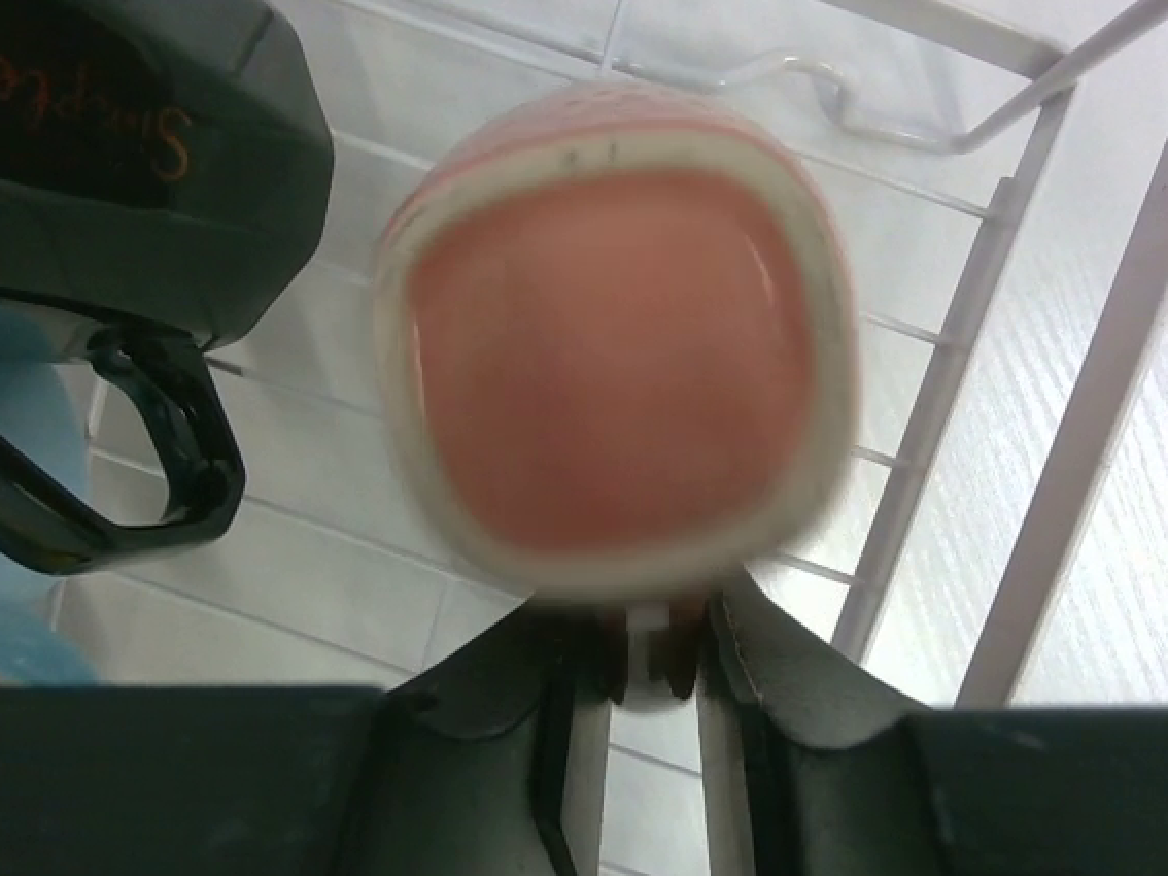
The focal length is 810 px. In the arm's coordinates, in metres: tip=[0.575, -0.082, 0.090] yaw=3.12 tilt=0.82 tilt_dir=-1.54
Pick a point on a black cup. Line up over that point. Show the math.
Black cup: at (122, 161)
Spot straight below the gripper: (669, 512)
Error right in the image ≈ -0.069 m
Error up in the image ≈ 0.062 m
Image right, in the arm's axes = (cos(yaw), sin(yaw)) = (cos(3.12), sin(3.12)) = (-1.000, 0.022)
Image up, in the arm's axes = (-sin(yaw), cos(yaw)) = (-0.022, -1.000)
Move = error right × image right + error up × image up = -0.069 × (-1.000, 0.022) + 0.062 × (-0.022, -1.000) = (0.068, -0.064) m
New position = tip + move = (0.575, -0.082) + (0.068, -0.064) = (0.643, -0.146) m
Length of the move = √(0.068² + (-0.064)²) = 0.093 m
Lined up before moving (within 0.02 m)? 0.093 ≥ 0.02, so no
